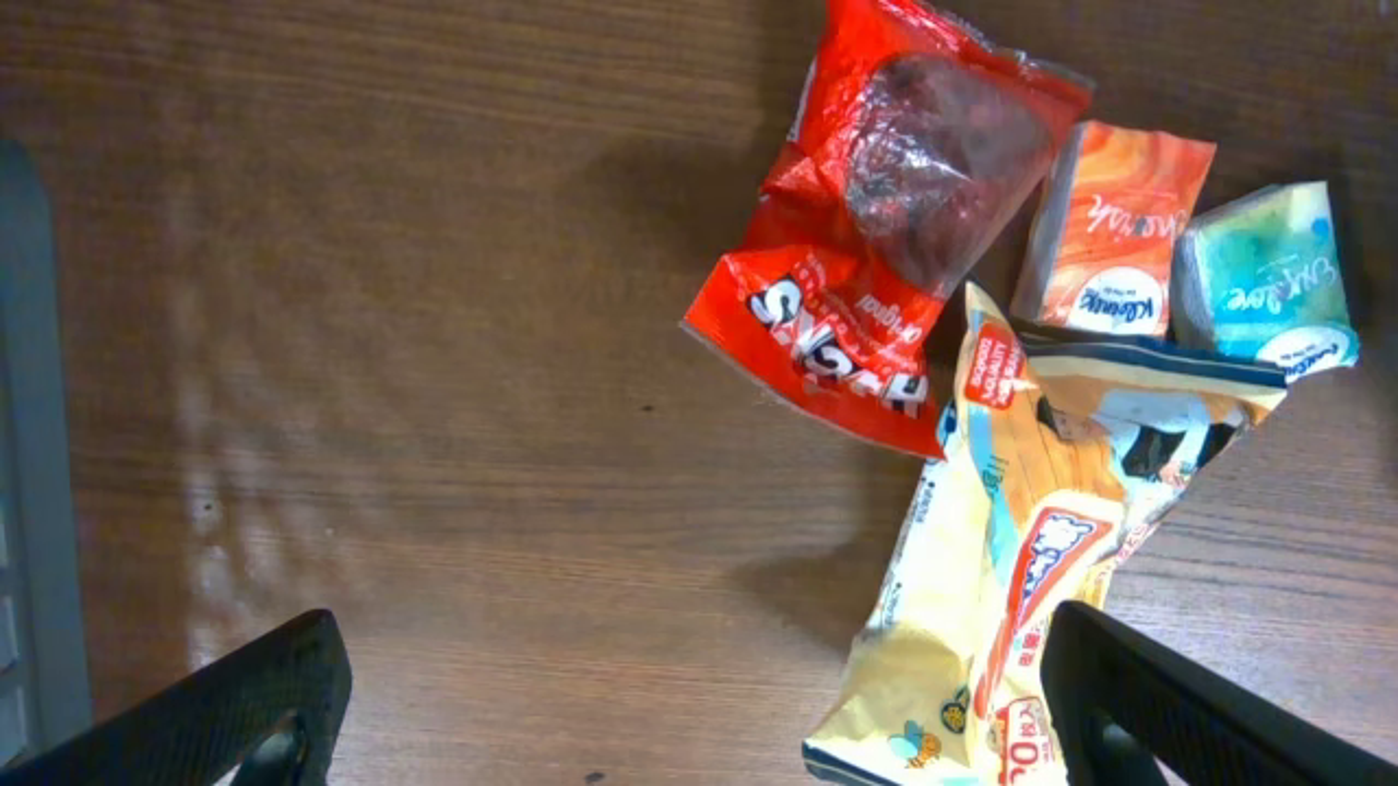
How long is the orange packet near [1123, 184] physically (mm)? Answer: 71 mm
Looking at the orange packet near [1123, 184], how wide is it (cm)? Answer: 4.8 cm
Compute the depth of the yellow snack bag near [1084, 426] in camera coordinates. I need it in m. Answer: 0.239 m
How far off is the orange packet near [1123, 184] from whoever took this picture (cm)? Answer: 25.0 cm
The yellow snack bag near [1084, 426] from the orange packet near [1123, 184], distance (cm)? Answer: 8.9 cm
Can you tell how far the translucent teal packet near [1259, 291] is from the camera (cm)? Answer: 26.9 cm
